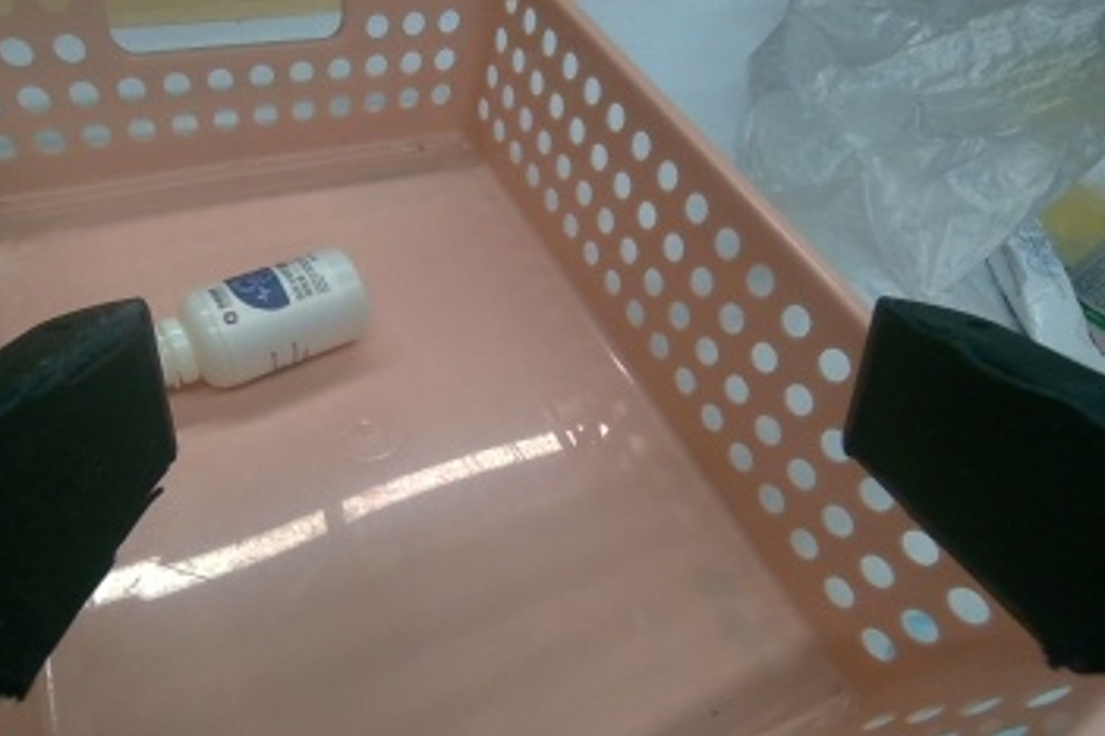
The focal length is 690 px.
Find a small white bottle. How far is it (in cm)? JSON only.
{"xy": [272, 319], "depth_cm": 19.9}
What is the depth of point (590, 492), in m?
0.22
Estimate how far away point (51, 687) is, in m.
0.16
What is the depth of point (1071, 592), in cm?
6.1
